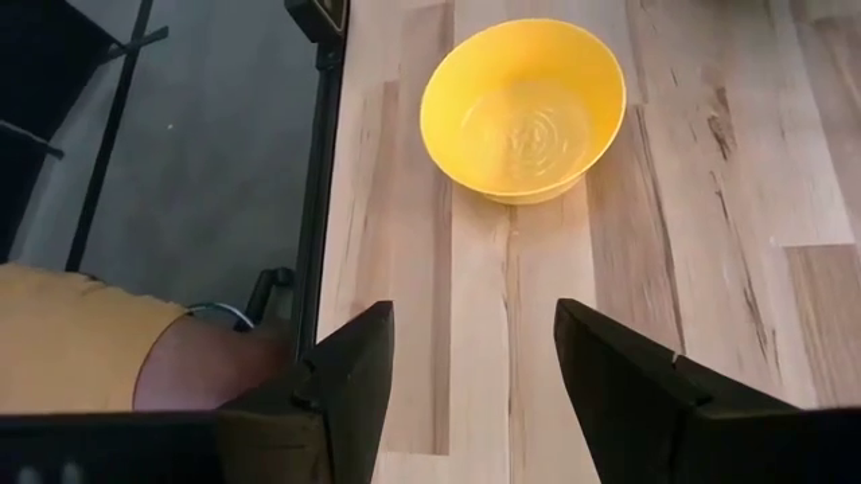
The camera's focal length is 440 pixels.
Question: Would the hand remain short of the yellow bowl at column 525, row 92 following a 16 in forward move along its axis? (Y/N)
Answer: N

Question: What's the horizontal offset of the yellow bowl from the tool tip in this view? Answer in inches. Tell me briefly.
Answer: It comes to 2.0 in to the right.

Question: Seen from my wrist camera, is the yellow bowl above or below my line, and how far? Answer in inches. Tell me briefly.
Answer: About 1.9 in up.

